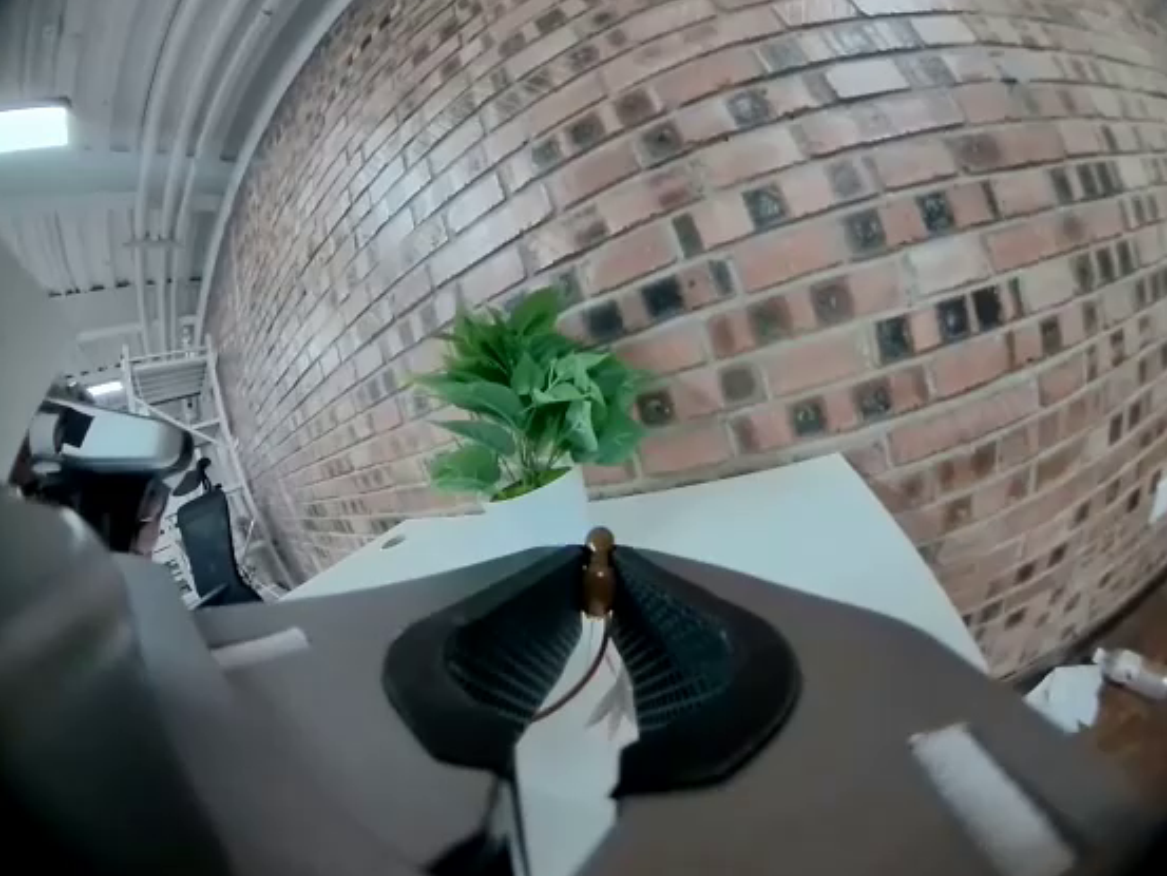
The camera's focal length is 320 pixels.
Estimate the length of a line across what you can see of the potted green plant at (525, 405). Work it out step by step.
Physical size ≈ 19.6 cm
Opposite edges: (444, 359), (622, 461)
Apparent size = √((622 − 444)² + (461 − 359)²) = 205 px
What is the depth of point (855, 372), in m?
0.298
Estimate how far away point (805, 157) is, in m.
0.268
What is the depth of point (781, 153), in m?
0.276
